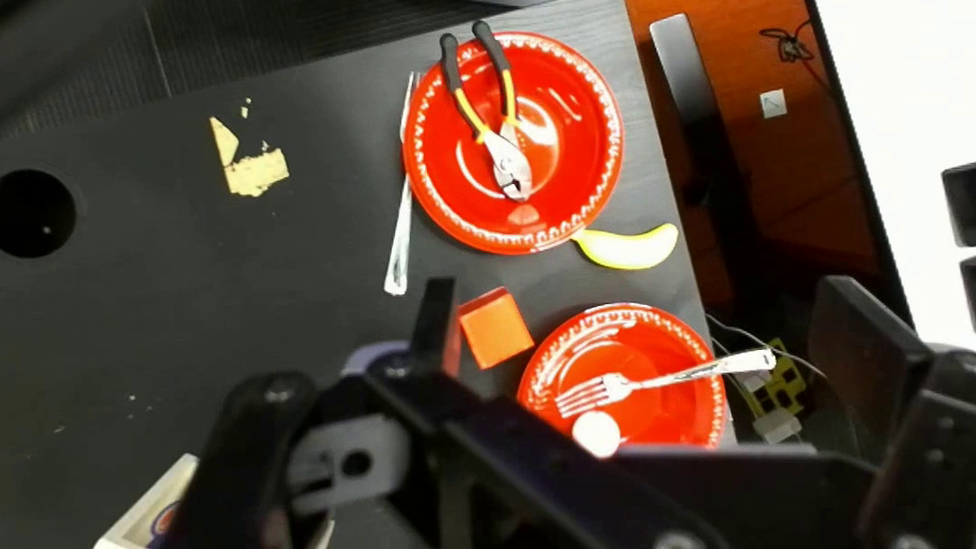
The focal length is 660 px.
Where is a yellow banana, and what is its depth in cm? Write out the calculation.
Location: (630, 248)
Edges: (581, 251), (675, 245)
Apparent size = √((675 − 581)² + (251 − 245)²) = 94 px
Actual size ≈ 8.4 cm
Depth = focal length × actual size ÷ apparent size = 660 × 8.4 ÷ 94 = 59.0 cm
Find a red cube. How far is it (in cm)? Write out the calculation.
Location: (495, 327)
Edges: (477, 297), (508, 359)
Apparent size = √((508 − 477)² + (359 − 297)²) = 69 px
Actual size ≈ 5.7 cm
Depth = focal length × actual size ÷ apparent size = 660 × 5.7 ÷ 69 = 54.5 cm
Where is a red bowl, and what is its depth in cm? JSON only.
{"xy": [670, 333], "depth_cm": 55.8}
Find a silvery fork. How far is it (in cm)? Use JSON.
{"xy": [614, 387], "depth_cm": 57.7}
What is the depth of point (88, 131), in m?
0.539
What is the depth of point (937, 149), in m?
0.731
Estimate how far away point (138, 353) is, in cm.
55.6
